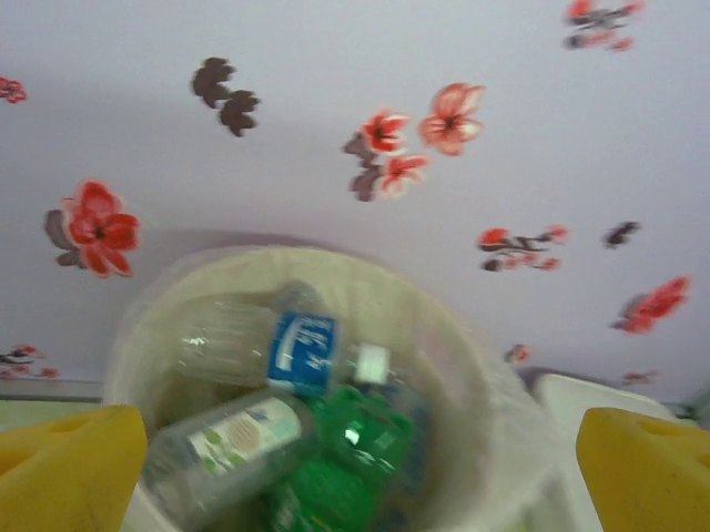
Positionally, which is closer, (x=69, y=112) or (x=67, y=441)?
(x=67, y=441)

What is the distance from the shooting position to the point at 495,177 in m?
0.453

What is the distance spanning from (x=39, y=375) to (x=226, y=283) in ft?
1.205

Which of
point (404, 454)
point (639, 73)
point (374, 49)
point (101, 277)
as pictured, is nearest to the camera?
point (404, 454)

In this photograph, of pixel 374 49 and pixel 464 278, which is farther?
pixel 464 278

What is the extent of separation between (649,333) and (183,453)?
68.9 cm

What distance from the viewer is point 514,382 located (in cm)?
32.5

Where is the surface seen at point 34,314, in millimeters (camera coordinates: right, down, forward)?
(-364, 55, 490)

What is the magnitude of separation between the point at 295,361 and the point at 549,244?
1.168 ft

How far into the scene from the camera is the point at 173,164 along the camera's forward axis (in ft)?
1.308

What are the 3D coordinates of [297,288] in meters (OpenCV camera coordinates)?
(-0.054, 0.022, 0.412)

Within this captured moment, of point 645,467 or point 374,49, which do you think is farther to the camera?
point 374,49

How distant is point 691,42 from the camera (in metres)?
0.385

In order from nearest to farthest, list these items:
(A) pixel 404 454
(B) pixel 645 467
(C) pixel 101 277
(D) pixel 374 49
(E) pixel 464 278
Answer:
(B) pixel 645 467 → (A) pixel 404 454 → (D) pixel 374 49 → (C) pixel 101 277 → (E) pixel 464 278

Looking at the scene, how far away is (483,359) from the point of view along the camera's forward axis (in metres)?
0.342

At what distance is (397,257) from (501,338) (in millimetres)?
233

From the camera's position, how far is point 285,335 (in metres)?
0.329

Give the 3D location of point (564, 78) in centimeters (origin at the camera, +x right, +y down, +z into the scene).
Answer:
(19.0, -17.0, 39.3)

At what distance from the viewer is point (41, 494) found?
0.214 feet

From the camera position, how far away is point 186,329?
1.176 feet

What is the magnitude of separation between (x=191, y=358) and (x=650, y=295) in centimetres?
60.3

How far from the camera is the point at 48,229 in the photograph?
0.424 m

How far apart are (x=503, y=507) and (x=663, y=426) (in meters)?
0.205
